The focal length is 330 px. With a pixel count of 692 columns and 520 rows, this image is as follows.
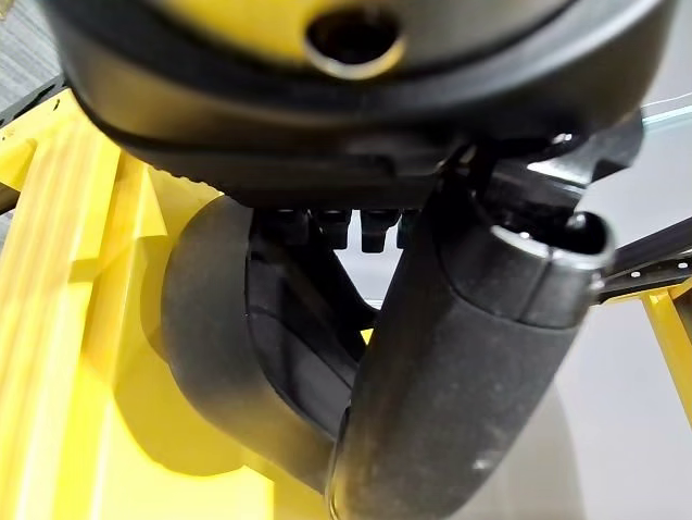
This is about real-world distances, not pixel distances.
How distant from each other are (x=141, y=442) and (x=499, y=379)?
0.322 ft

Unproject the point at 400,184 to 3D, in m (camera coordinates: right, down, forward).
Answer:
(0.011, -0.015, 0.065)

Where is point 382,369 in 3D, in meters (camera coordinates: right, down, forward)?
(0.008, 0.024, 0.071)

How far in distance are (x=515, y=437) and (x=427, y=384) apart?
0.87 inches

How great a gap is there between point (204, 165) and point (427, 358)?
5.4cm

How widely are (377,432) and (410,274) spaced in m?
0.037

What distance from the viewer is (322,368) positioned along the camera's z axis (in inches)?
4.19

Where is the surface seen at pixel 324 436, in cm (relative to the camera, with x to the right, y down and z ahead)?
(-0.6, 5.2, 9.6)

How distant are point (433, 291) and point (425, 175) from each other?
0.070ft

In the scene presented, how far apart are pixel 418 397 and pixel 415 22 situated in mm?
62

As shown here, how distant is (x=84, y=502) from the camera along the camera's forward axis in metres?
0.079

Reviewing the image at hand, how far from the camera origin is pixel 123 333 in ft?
0.315

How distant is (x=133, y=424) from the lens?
0.093 metres

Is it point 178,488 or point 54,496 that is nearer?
point 54,496

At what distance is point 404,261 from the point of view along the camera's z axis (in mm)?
67

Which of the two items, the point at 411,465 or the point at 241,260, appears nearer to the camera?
the point at 411,465

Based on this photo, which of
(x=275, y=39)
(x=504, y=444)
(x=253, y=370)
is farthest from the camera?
(x=253, y=370)

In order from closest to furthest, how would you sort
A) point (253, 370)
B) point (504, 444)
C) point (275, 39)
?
point (275, 39)
point (504, 444)
point (253, 370)

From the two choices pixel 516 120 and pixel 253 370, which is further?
pixel 253 370

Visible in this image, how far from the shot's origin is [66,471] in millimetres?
77

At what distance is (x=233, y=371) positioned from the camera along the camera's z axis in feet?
0.311

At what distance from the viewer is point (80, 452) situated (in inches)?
3.19

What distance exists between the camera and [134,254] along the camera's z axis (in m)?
0.103
